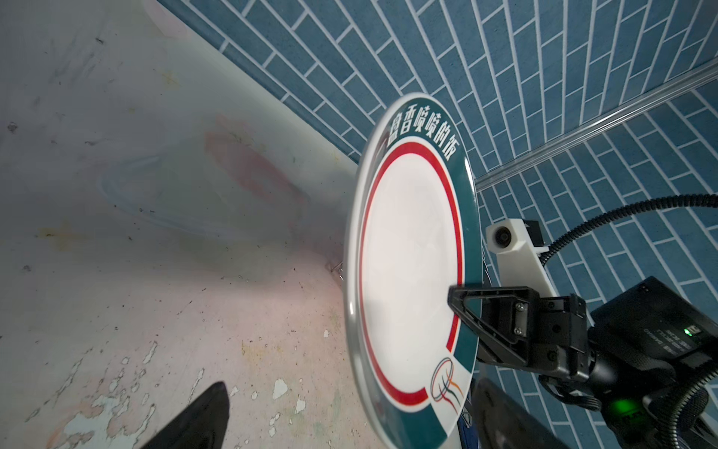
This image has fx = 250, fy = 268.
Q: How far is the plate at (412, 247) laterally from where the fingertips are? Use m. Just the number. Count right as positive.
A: 0.045
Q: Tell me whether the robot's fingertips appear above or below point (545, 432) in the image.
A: above
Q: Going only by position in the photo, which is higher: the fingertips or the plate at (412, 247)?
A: the plate at (412, 247)
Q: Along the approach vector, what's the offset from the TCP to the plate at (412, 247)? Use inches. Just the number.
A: 3.5
